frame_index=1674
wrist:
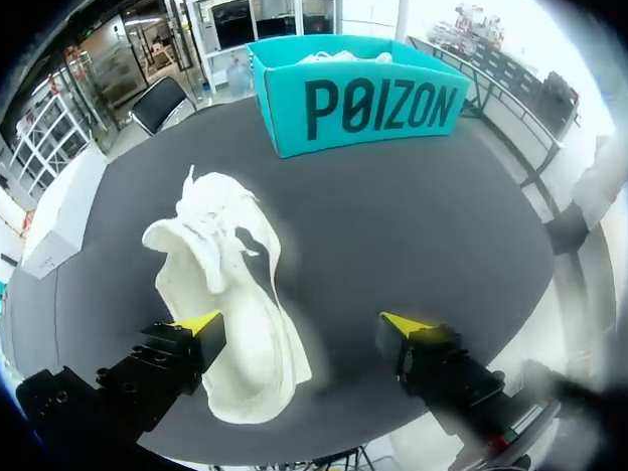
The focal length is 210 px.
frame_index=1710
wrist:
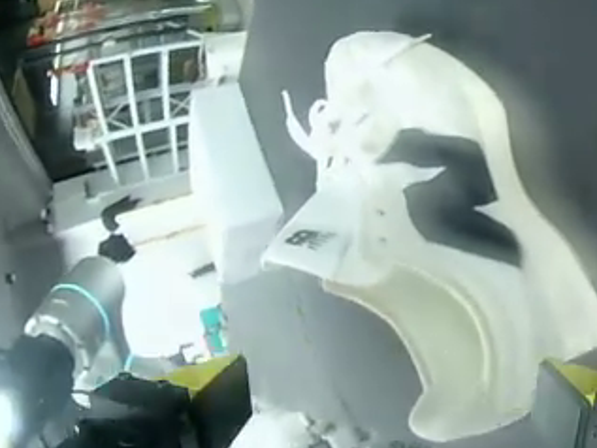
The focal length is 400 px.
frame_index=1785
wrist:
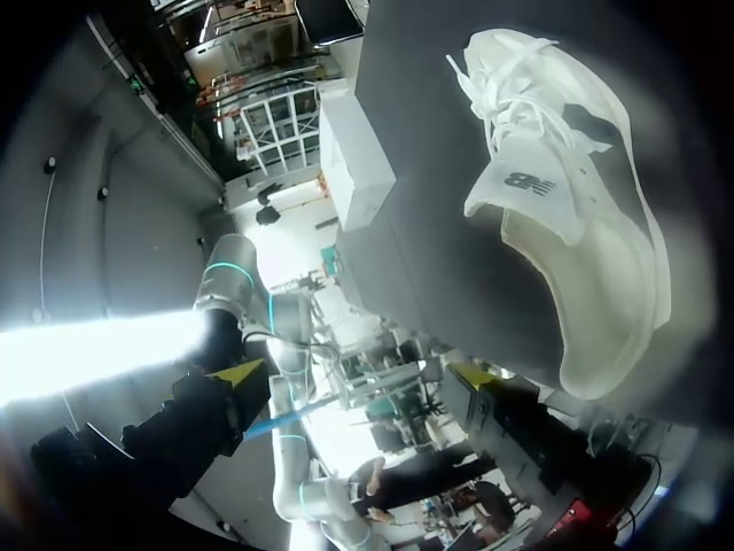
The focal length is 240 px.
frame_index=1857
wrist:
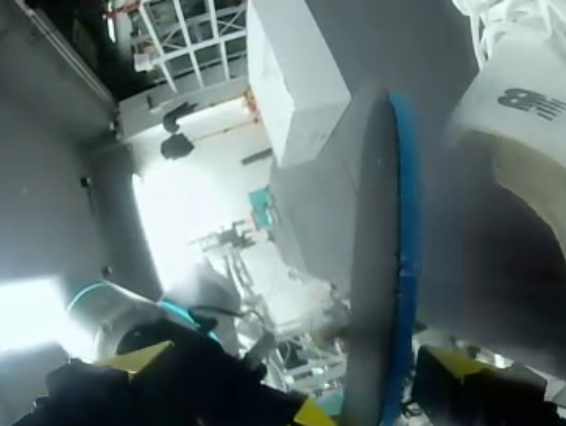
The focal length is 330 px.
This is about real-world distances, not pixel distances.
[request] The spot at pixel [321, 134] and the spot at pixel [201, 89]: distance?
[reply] 4.968 m.
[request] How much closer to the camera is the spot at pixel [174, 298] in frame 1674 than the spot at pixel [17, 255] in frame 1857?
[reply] 2.205 m.
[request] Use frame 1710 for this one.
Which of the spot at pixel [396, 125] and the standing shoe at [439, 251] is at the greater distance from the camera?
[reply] The spot at pixel [396, 125].
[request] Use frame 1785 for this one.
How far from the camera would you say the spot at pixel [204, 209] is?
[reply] 4.422 m.
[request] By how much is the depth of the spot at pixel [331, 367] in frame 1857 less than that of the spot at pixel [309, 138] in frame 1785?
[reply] 2.078 m.
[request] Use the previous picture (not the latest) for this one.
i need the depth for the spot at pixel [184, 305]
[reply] 3.008 m.
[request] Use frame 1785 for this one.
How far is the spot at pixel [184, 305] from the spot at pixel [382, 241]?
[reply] 3.581 m.
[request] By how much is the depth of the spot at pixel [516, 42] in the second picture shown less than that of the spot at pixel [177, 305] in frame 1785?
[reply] 2.635 m.
